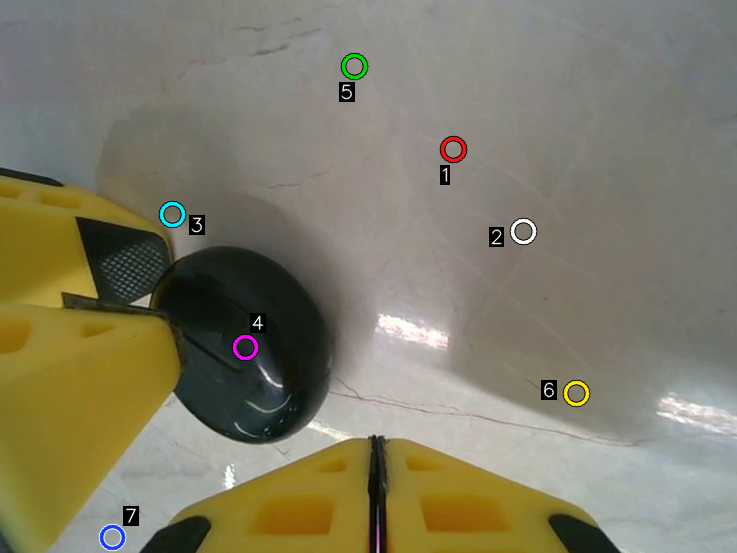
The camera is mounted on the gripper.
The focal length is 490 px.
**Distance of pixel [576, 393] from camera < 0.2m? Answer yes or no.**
Yes.

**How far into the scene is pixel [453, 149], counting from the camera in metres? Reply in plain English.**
Its depth is about 0.087m.

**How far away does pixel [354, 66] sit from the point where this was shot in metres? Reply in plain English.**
The camera is 0.091m from pixel [354, 66].

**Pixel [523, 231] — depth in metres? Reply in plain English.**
Around 0.087m.

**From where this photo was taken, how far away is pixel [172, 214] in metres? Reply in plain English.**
The camera is 0.129m from pixel [172, 214].

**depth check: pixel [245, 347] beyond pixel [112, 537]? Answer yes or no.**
No.

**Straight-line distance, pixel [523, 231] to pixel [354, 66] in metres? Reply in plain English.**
Around 0.043m.

